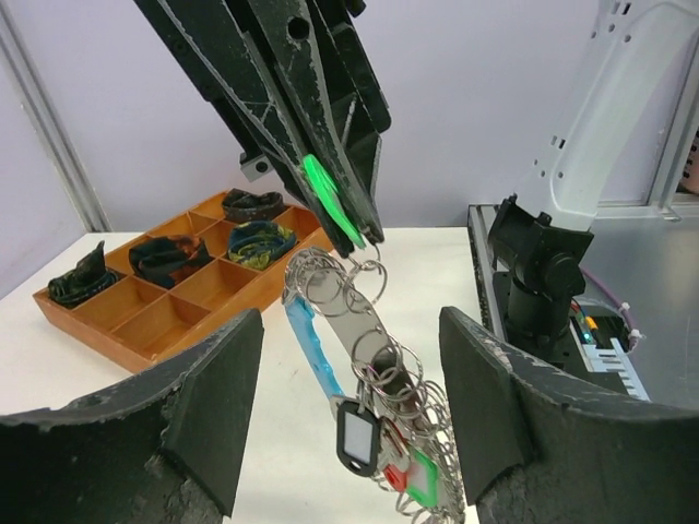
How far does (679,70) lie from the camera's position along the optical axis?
58.7cm

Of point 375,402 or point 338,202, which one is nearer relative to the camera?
point 338,202

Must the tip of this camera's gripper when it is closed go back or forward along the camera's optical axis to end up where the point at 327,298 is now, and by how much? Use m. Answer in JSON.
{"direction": "forward", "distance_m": 0.021}

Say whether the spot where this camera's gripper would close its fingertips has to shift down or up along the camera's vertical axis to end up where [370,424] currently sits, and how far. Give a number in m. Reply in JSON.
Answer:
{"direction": "down", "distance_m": 0.052}

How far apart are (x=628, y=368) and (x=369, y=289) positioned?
0.305 m

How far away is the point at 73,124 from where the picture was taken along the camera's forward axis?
29.55 inches

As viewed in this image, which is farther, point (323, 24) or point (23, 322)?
point (23, 322)

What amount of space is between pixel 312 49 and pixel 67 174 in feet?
2.693

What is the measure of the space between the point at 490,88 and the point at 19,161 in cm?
77.1

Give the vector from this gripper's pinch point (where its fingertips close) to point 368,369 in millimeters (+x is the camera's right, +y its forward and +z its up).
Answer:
(8, 29, -26)

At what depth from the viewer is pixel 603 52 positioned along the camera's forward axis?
32.5 cm

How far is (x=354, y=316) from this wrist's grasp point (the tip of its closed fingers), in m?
0.024

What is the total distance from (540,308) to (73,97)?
802 mm

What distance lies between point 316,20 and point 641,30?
269 mm

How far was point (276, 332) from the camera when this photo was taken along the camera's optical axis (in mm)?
521

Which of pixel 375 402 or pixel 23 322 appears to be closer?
pixel 375 402

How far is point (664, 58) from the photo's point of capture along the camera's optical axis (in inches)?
12.45

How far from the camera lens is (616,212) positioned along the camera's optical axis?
0.676 metres

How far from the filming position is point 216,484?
9.8 centimetres

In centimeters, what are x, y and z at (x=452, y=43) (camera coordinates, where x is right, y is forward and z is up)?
(13.8, 60.5, 31.2)

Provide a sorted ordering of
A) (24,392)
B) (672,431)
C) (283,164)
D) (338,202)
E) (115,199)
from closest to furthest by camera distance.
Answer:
(672,431), (338,202), (283,164), (24,392), (115,199)

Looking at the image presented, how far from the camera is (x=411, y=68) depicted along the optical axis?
0.631 meters

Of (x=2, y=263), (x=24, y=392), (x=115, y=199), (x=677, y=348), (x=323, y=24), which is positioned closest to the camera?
(x=323, y=24)

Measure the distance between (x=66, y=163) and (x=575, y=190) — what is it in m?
0.836

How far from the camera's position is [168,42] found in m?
0.168

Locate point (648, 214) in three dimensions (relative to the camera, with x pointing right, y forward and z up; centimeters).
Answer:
(46.0, 66.5, 7.4)

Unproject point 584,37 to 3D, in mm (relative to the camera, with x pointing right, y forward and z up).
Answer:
(315, 581, 309)
